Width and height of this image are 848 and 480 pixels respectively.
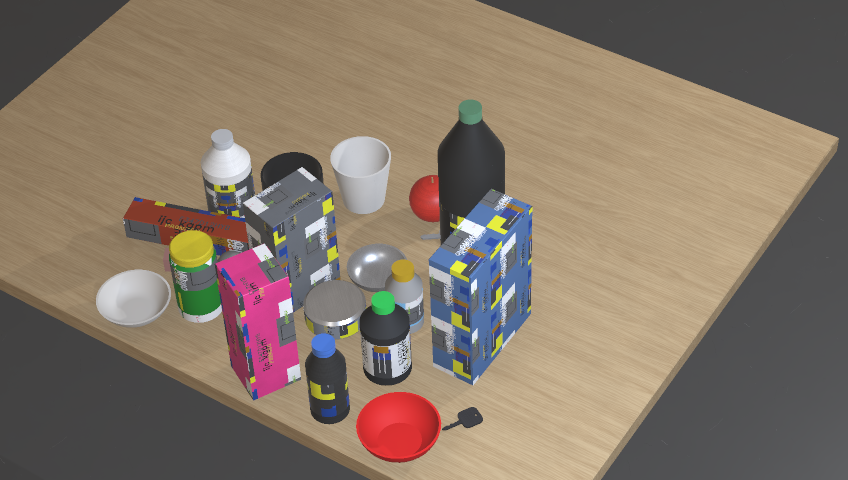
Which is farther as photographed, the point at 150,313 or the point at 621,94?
the point at 621,94

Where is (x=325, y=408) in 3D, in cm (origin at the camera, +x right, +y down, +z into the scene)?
(-12.7, 21.7, 240.7)

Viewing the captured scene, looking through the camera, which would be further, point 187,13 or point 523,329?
point 187,13

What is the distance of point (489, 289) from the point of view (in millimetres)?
2386

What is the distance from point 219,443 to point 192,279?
92.3 centimetres

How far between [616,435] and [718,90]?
5.643 ft

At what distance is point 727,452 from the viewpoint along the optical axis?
330.7 cm

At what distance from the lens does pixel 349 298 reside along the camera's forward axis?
253.6 cm

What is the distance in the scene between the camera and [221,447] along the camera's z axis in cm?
335.1

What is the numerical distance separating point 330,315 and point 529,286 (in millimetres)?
270

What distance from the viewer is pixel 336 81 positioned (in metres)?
2.903

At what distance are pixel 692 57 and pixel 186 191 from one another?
5.392ft

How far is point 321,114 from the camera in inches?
112.24

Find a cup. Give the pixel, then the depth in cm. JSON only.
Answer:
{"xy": [361, 173], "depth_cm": 272.3}

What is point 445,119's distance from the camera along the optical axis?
2.834 m

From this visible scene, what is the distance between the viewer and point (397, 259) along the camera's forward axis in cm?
261.3

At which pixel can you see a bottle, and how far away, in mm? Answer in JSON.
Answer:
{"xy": [407, 292], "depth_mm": 2480}

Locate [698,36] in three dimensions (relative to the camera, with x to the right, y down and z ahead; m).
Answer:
(0.602, -0.446, 4.107)

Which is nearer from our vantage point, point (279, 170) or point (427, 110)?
point (279, 170)
